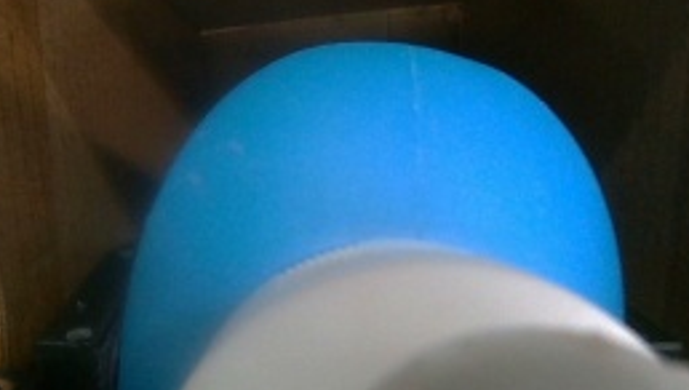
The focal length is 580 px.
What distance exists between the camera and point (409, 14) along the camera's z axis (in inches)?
9.01

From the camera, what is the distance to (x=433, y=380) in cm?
5.8

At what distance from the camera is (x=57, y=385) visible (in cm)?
7.9

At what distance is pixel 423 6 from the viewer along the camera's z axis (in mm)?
228
